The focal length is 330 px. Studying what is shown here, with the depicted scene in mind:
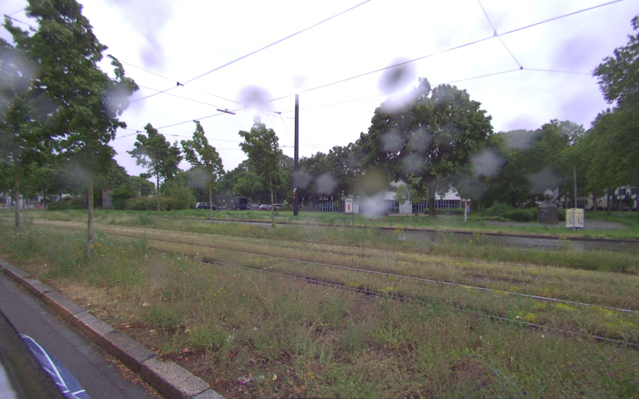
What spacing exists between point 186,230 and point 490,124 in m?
24.9

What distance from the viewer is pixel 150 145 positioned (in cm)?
2380

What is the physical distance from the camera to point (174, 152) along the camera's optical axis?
24846mm

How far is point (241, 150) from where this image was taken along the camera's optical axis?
1837 centimetres

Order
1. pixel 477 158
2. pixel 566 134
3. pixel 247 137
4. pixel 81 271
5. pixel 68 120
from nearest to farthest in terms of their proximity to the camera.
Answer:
pixel 81 271
pixel 68 120
pixel 247 137
pixel 477 158
pixel 566 134

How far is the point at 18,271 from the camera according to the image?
6.72 metres

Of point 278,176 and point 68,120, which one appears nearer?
point 68,120

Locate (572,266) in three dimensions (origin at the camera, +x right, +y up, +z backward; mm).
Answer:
(6058, -1556, -7807)

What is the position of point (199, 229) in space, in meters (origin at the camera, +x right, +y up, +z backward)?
(-6.27, -1.64, -18.07)

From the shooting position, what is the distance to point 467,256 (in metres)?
9.21

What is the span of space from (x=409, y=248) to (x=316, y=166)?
35144mm

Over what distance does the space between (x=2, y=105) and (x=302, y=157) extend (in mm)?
42951

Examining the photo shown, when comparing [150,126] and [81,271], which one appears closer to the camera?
[81,271]

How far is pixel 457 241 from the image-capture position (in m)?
10.3

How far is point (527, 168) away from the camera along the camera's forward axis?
45.7 metres

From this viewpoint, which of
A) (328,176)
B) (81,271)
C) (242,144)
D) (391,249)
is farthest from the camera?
(328,176)

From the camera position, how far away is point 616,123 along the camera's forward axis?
31.0 meters

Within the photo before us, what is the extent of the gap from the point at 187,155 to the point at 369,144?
20121 millimetres

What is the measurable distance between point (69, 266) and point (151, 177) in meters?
20.6

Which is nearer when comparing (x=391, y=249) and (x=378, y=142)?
(x=391, y=249)

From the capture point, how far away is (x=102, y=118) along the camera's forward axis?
7.39 m

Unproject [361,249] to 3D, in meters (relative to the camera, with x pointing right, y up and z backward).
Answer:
(1.51, -1.59, -10.56)

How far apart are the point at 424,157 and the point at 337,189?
81.5ft
